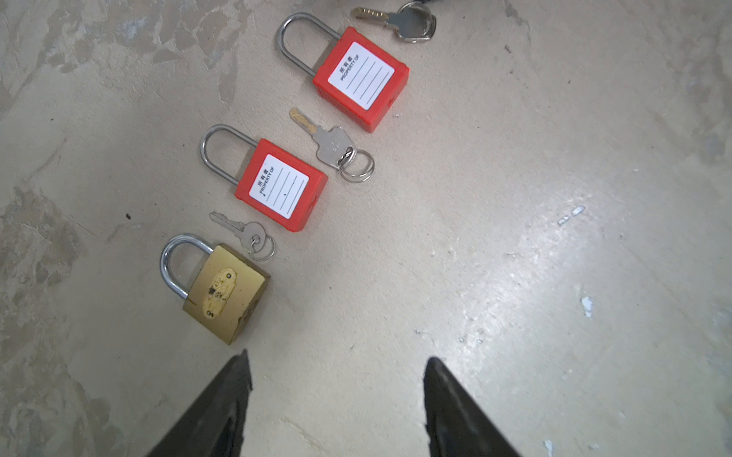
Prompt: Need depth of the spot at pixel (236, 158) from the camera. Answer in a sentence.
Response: It's roughly 0.193 metres from the lens.

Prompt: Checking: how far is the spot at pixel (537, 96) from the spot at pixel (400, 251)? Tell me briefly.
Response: 0.121 metres

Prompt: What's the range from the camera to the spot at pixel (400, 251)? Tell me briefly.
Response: Around 0.190 metres.

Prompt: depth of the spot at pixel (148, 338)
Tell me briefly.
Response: Roughly 0.200 metres.

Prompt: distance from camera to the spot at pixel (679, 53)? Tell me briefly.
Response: 0.180 metres.

